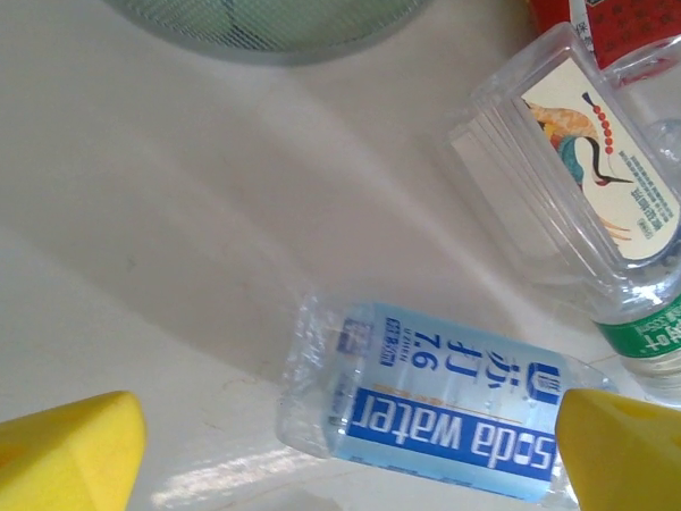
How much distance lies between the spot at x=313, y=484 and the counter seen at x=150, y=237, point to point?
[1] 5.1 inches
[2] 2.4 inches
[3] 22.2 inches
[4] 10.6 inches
1
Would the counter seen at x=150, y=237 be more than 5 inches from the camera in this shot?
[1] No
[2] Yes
2
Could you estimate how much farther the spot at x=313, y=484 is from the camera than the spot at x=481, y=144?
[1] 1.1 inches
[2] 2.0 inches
1
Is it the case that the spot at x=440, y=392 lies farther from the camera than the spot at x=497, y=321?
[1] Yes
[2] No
2
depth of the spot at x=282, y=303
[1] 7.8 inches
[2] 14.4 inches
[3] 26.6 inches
1
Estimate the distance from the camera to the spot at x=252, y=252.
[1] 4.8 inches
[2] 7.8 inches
2
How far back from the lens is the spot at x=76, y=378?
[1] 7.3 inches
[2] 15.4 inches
1
